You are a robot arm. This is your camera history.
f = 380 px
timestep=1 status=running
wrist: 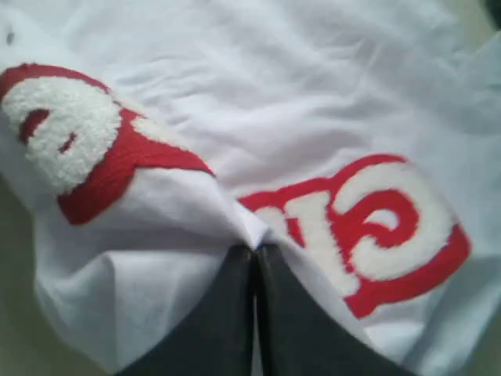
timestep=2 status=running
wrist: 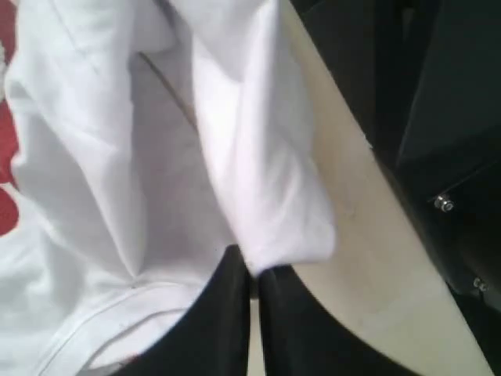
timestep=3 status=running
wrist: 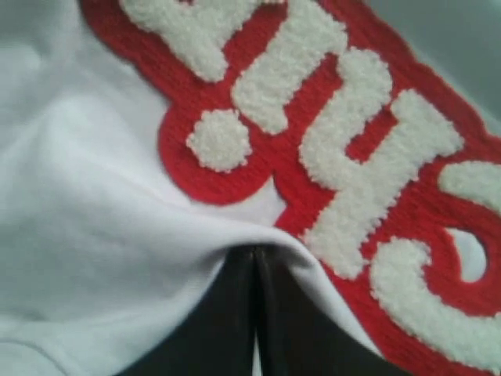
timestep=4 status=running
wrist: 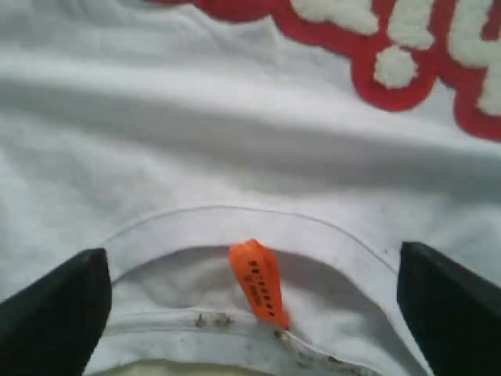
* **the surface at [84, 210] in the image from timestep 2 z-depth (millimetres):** 205
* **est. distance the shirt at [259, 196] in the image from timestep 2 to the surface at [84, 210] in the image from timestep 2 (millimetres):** 134
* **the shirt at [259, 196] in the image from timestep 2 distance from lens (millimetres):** 107
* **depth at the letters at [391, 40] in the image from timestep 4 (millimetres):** 182
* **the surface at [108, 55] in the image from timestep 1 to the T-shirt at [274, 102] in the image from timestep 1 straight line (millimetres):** 120
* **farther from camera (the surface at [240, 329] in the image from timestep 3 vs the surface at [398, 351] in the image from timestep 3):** surface at [398, 351] in the image from timestep 3
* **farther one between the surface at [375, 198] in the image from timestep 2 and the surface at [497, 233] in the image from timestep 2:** surface at [375, 198] in the image from timestep 2
